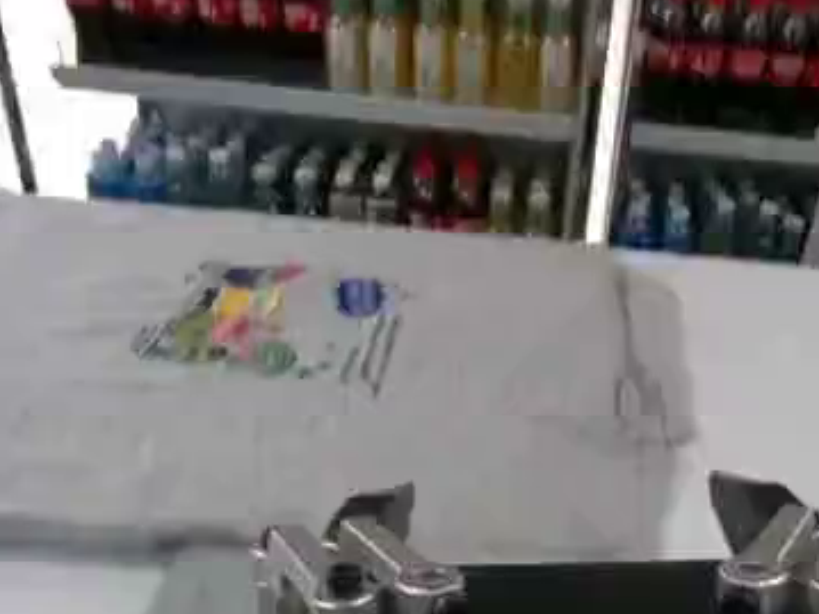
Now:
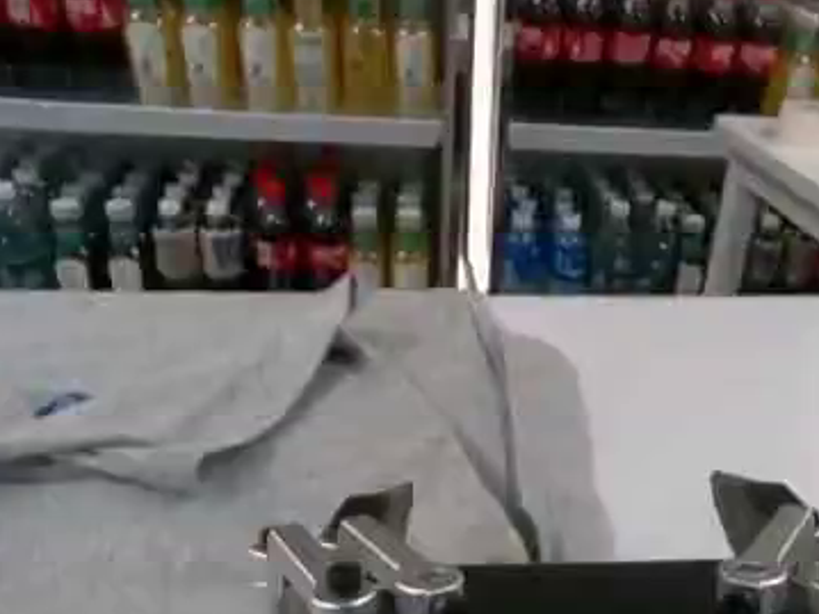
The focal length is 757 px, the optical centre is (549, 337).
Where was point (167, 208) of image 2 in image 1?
[341, 179]
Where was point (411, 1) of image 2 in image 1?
[557, 15]
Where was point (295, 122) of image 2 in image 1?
[450, 113]
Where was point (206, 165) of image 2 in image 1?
[372, 145]
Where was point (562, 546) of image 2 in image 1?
[647, 390]
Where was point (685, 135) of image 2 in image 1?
[791, 143]
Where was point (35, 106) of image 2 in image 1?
[252, 90]
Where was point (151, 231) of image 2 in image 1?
[327, 197]
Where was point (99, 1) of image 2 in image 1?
[309, 8]
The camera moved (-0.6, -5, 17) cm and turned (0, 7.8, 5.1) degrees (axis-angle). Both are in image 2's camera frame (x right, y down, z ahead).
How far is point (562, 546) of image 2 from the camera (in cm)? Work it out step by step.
In image 1: (647, 390)
Lens distortion: small
With the camera's turn undone = (647, 390) rotated by (0, -7.8, -5.1) degrees = (548, 385)
Disparity in y = 385 - 546 = -161 px
Pixels from centre = 385 - 337 = 48 px
Depth = (focal length * move down - pixels from centre * move ahead) / disparity = (757 * (-5) - 48 * 17) / (-161) = (-3785 - 816) / (-161) = -4601 / (-161) = 28.6 cm
